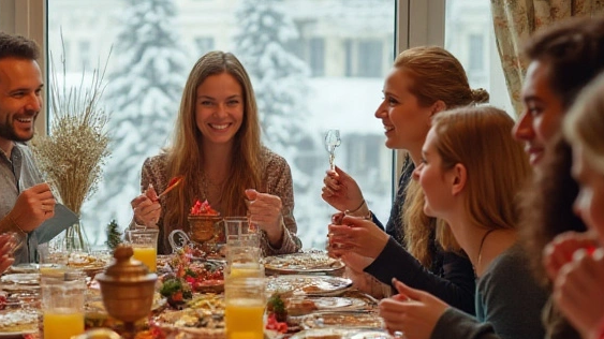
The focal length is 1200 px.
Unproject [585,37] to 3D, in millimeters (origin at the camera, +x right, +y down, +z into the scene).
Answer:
(460, -216, 2038)

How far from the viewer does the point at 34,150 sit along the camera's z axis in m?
4.43

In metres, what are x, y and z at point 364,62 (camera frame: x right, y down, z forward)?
(0.27, -0.48, 5.44)

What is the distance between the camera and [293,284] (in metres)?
3.41

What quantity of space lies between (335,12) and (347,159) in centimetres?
66

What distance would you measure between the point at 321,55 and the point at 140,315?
11.3 feet

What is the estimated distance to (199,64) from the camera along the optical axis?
482 centimetres

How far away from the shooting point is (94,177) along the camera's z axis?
4460 millimetres

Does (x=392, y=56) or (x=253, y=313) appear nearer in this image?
(x=253, y=313)

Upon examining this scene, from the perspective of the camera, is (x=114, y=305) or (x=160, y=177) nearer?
(x=114, y=305)

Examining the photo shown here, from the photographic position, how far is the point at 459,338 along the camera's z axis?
222 cm

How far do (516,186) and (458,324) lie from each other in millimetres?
554

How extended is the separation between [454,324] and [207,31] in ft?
11.0

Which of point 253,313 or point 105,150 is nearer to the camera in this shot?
point 253,313

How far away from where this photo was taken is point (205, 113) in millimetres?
4743

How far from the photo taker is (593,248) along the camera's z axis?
5.62 feet

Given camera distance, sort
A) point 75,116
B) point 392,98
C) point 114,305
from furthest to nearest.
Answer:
point 75,116, point 392,98, point 114,305

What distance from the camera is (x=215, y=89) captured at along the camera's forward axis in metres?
4.72

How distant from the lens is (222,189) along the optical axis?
15.6 ft

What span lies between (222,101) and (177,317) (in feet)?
7.01

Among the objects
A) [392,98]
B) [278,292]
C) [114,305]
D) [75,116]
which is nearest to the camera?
[114,305]

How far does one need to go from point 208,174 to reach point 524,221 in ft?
9.21

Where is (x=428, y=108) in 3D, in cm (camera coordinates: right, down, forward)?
(40, -19, 391)
